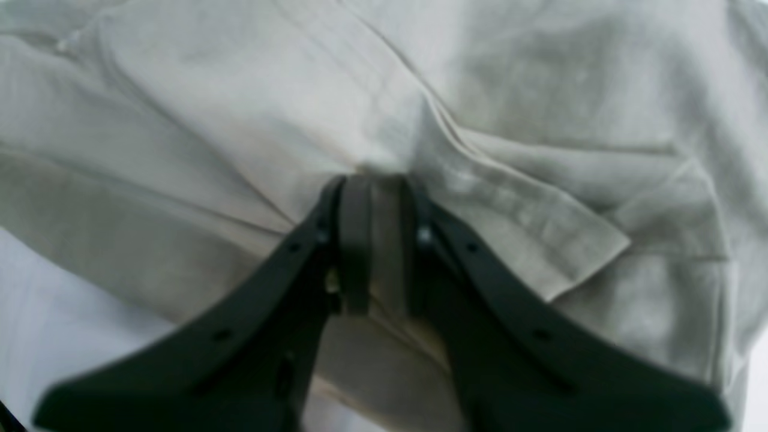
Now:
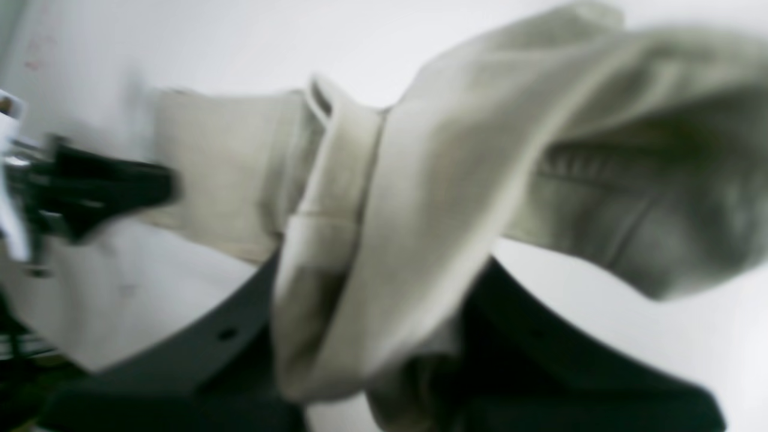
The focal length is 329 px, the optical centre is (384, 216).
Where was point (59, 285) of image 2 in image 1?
out of view
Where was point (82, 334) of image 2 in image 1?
out of view
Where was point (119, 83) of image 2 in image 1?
out of view
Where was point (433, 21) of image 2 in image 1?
out of view
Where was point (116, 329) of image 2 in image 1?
out of view
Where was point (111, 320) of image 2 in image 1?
out of view
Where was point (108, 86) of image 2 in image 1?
out of view
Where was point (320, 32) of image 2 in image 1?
out of view
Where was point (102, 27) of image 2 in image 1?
out of view
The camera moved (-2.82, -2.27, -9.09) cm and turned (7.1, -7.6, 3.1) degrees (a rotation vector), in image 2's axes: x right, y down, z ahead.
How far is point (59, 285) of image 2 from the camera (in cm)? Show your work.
Same point in image 1: out of view, so can't triangulate
Estimated depth ~ 38.3 cm
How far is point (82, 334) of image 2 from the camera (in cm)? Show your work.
Same point in image 1: out of view, so can't triangulate
Estimated depth ~ 36.1 cm
